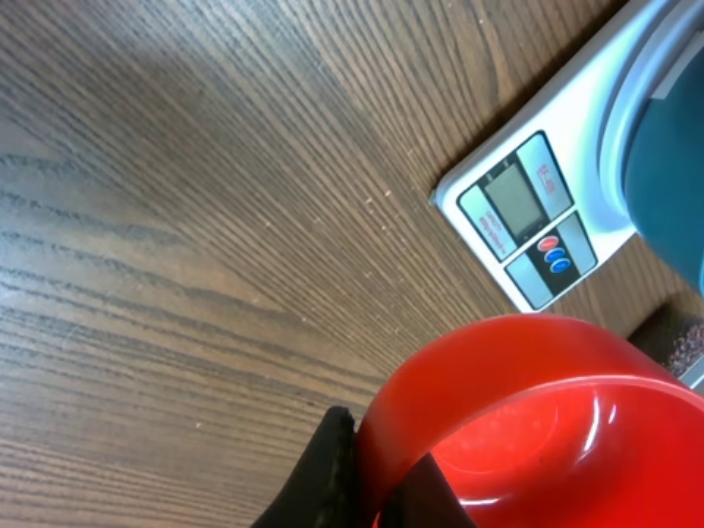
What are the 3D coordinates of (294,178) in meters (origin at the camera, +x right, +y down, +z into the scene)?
(-0.025, -0.037, 0.210)

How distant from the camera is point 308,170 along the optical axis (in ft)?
0.691

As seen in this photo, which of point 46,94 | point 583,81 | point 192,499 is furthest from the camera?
point 192,499

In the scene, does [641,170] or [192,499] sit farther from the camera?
[192,499]

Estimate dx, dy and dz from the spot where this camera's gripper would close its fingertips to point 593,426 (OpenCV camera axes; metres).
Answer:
(0.054, 0.005, 0.016)

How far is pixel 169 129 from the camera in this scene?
0.580 feet

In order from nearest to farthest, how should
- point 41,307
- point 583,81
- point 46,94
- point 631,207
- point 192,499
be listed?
1. point 46,94
2. point 41,307
3. point 583,81
4. point 631,207
5. point 192,499

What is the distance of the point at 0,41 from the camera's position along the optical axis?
0.144 m

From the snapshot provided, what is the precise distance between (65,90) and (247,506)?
0.280 m

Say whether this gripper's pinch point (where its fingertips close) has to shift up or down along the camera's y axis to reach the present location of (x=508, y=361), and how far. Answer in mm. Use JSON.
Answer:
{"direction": "up", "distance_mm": 18}

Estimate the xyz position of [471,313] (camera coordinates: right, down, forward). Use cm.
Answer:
(8.3, 3.4, 32.5)

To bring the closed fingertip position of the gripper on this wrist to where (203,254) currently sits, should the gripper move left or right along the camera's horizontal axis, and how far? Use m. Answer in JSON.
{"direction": "left", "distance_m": 0.068}

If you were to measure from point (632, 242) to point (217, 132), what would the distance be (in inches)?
13.36

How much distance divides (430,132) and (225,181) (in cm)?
9.9

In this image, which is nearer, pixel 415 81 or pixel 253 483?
pixel 415 81

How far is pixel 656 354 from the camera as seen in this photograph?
1.482 ft

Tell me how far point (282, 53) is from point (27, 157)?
3.70 inches

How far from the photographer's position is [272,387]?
0.275 m

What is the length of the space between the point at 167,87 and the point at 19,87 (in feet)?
0.141

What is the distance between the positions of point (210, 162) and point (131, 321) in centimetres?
8.0

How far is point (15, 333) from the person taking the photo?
193 mm

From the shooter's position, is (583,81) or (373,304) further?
(373,304)

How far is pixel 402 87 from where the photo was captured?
209 millimetres

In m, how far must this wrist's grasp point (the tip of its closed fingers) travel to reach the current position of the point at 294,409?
0.211

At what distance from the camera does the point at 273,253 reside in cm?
22.6

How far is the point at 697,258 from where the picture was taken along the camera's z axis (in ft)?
0.678

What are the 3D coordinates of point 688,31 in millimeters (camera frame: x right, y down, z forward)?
(155, -107, 209)
